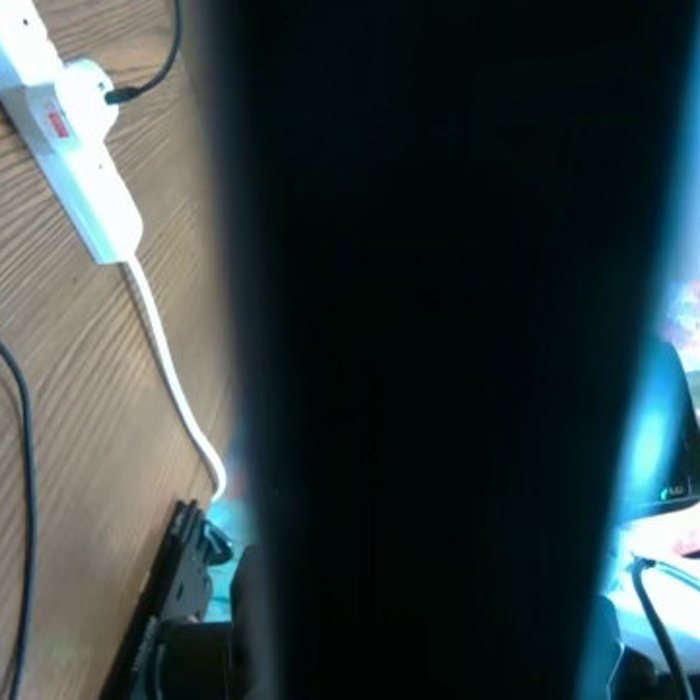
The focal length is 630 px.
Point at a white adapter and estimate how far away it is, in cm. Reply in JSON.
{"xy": [51, 94], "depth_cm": 41.5}
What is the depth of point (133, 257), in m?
0.559
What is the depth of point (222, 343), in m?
0.766
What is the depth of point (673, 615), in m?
0.363
